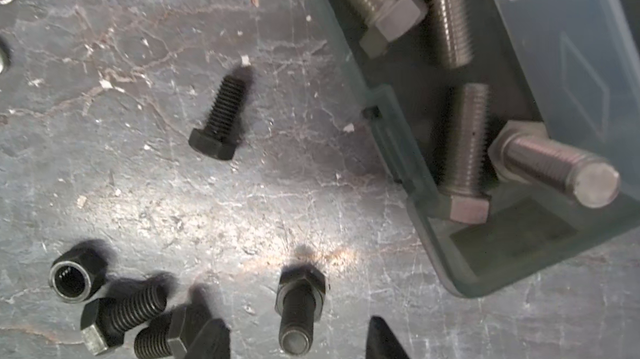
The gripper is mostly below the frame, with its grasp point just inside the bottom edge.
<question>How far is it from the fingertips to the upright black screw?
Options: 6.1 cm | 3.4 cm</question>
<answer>6.1 cm</answer>
